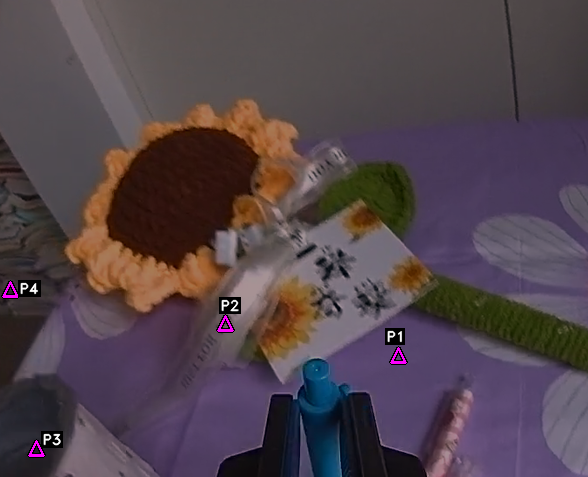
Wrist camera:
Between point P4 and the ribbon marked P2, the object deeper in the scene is point P4.
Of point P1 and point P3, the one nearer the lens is point P3.
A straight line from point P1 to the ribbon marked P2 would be 0.105m long.
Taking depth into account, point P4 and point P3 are 1.225m apart.
